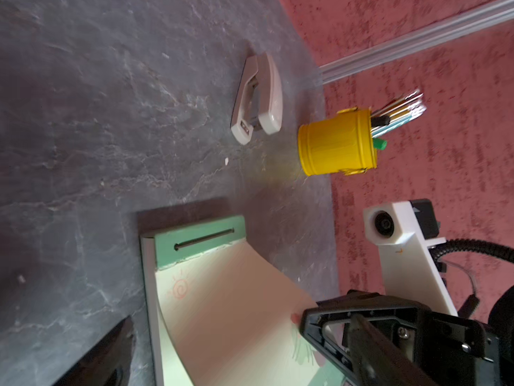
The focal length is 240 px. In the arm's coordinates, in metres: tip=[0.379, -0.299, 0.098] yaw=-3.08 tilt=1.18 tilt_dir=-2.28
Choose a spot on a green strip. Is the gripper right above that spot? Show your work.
Green strip: at (184, 242)
Spot straight below the gripper: (117, 308)
Error right in the picture ≈ 0.031 m
Error up in the picture ≈ 0.036 m
Picture right, in the arm's axes = (cos(yaw), sin(yaw)) = (cos(-3.08), sin(-3.08)) = (-0.998, -0.062)
Picture up, in the arm's axes = (-sin(yaw), cos(yaw)) = (0.062, -0.998)
Move = error right × picture right + error up × picture up = 0.031 × (-0.998, -0.062) + 0.036 × (0.062, -0.998) = (-0.029, -0.038) m
Goal = tip + move = (0.379, -0.299) + (-0.029, -0.038) = (0.350, -0.337) m
Length of the move = √((-0.029)² + (-0.038)²) = 0.048 m
Lined up (within 0.02 m)? 0.048 ≥ 0.02, so no
